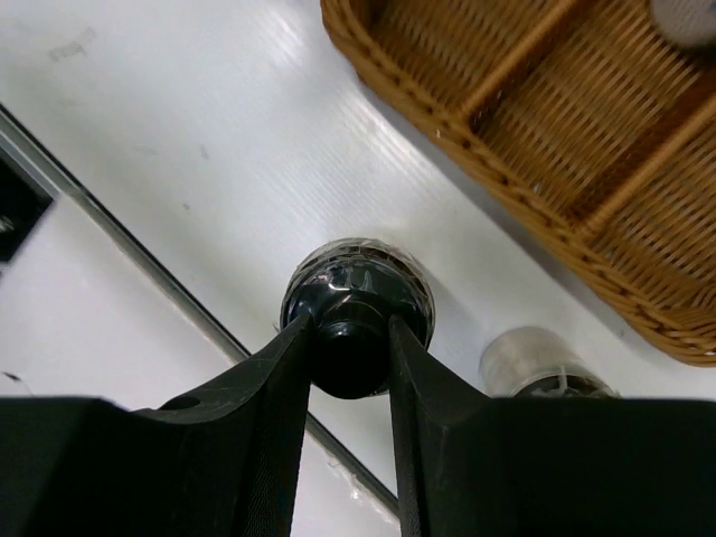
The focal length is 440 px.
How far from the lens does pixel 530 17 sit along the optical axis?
0.260 m

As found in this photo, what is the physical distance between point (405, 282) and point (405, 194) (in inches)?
5.43

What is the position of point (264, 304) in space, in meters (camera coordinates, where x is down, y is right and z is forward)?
(0.028, -0.074, 0.316)

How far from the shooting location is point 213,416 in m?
0.062

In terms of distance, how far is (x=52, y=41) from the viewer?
0.313 m

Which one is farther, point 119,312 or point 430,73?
point 119,312

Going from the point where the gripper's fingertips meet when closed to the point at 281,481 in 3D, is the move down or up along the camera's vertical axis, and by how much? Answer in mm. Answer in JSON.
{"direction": "down", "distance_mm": 25}

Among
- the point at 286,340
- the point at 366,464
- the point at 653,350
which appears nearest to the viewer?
the point at 286,340

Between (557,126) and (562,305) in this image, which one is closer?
(557,126)

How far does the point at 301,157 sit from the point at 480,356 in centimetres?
18.2

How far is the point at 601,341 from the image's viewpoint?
286mm

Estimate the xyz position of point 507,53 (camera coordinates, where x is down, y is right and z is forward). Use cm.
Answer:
(-12.9, 8.5, 26.5)

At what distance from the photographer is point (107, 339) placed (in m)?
0.334

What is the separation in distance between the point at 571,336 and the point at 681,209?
10.1cm

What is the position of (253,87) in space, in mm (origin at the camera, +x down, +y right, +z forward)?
(-120, -78, 296)

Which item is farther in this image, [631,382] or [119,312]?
[119,312]

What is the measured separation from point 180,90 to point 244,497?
306 mm

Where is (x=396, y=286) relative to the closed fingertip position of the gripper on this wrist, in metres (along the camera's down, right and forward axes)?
(-0.011, 0.016, 0.012)

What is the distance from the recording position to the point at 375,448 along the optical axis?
0.319 m

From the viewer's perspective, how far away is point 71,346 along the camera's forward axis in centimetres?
33.9

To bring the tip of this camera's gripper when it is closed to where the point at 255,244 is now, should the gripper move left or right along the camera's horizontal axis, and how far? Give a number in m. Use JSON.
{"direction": "left", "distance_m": 0.074}

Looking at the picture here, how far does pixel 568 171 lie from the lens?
267 mm

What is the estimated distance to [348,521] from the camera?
0.325 m

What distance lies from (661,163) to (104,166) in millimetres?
354

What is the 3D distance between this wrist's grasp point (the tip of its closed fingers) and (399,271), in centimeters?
3.1

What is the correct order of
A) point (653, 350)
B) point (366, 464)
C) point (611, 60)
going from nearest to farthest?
point (611, 60), point (653, 350), point (366, 464)

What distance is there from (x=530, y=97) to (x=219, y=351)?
27.1 centimetres
